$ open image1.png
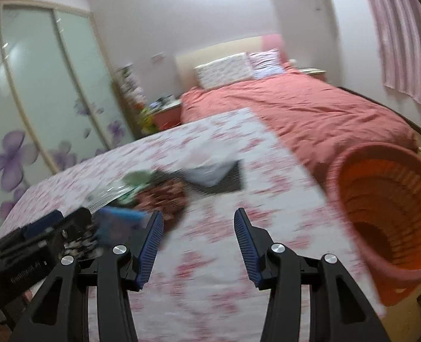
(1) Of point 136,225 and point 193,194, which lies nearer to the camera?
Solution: point 136,225
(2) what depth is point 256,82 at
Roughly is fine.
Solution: 1.8 m
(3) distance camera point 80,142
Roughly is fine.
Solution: 1.3 m
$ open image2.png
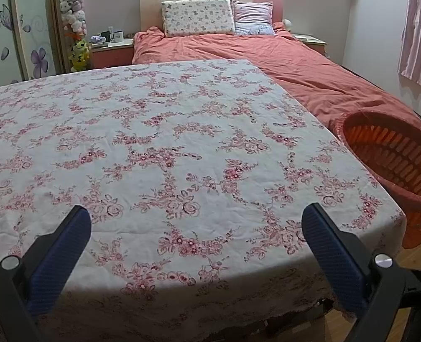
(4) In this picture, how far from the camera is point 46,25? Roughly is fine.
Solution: 1.7 m
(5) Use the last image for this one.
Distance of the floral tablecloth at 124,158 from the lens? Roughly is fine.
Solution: 0.3 m
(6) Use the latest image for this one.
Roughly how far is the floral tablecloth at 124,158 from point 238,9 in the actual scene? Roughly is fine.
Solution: 2.4 m
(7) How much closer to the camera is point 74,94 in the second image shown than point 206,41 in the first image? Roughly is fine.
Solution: 1.5 m
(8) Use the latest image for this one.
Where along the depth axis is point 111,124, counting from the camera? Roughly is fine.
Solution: 0.4 m
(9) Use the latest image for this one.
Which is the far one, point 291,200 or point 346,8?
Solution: point 346,8
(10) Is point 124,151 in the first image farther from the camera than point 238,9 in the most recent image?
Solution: no
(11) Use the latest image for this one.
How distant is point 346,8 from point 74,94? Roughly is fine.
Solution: 3.3 m
